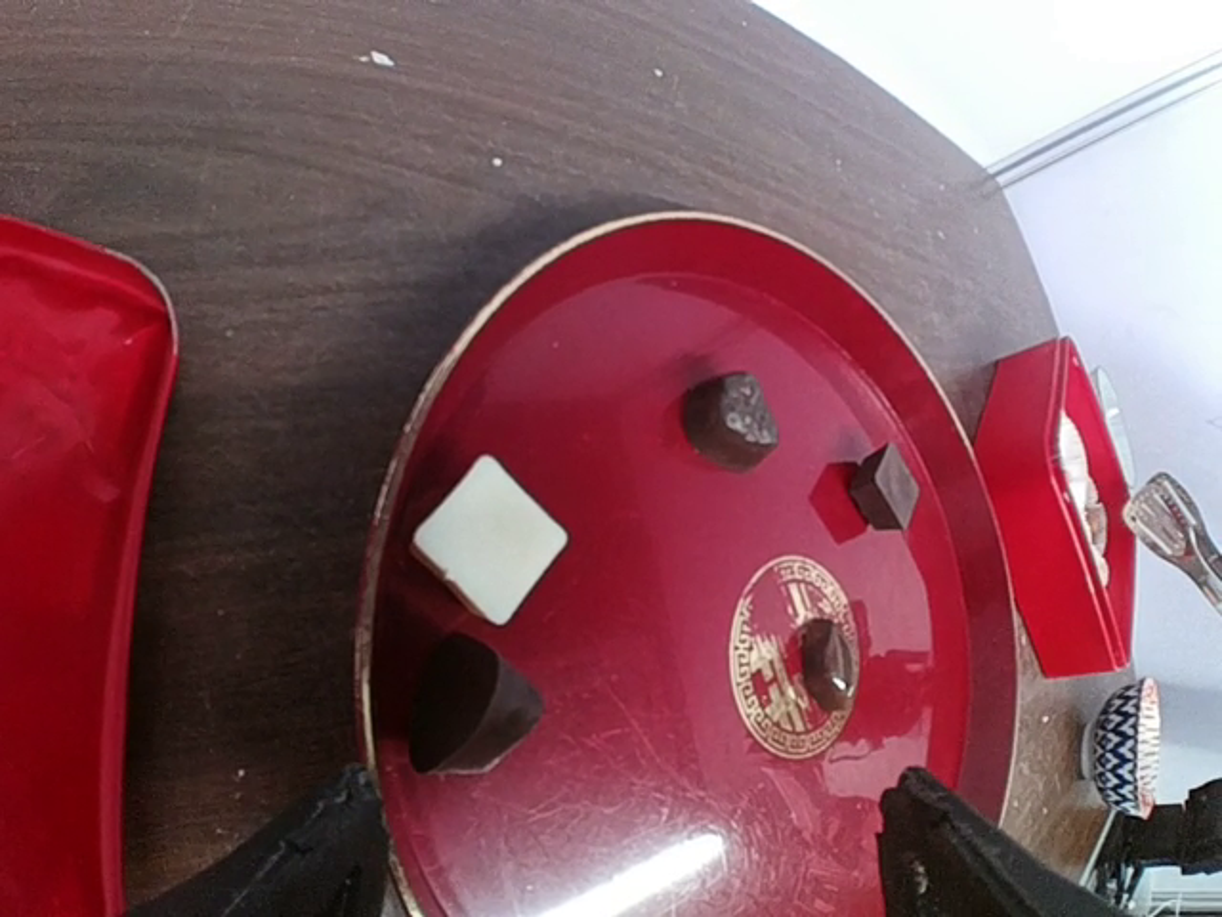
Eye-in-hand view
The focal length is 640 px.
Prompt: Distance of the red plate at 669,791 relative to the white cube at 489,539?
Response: around 92 millimeters

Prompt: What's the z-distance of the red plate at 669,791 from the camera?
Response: around 167 millimeters

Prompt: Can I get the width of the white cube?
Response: around 27 millimeters

